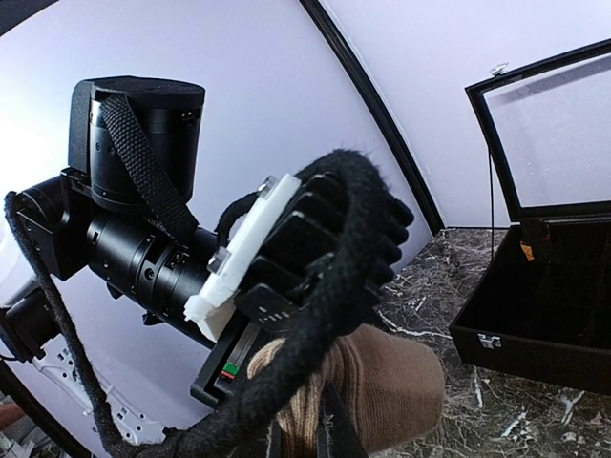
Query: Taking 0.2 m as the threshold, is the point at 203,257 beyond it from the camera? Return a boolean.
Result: False
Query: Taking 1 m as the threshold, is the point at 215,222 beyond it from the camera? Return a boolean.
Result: False
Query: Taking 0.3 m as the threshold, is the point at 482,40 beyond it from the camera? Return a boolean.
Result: True
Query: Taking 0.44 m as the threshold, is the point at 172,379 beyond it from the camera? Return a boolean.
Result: True
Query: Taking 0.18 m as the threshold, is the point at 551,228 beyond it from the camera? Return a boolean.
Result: True
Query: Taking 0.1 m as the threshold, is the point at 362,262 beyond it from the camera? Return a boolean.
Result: False
